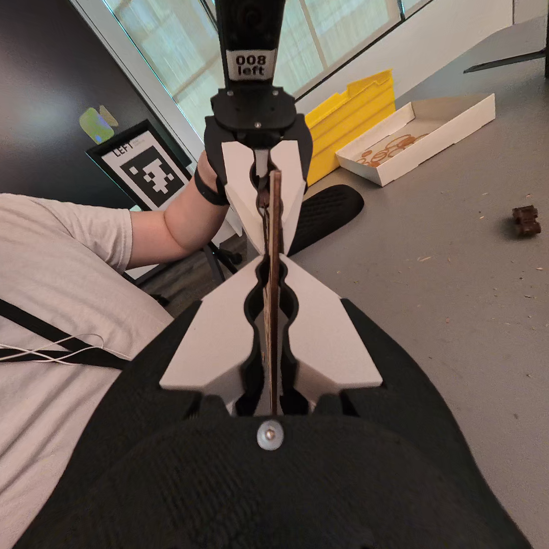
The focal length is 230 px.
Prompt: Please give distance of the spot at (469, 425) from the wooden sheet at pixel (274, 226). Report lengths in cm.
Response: 16.0

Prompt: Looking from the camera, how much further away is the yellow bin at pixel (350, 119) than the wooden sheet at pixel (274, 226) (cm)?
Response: 32.2

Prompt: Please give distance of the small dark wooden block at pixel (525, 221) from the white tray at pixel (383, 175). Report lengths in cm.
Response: 19.9

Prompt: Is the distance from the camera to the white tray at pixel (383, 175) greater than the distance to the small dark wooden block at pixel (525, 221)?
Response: yes

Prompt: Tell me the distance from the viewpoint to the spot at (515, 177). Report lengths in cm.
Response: 23.4

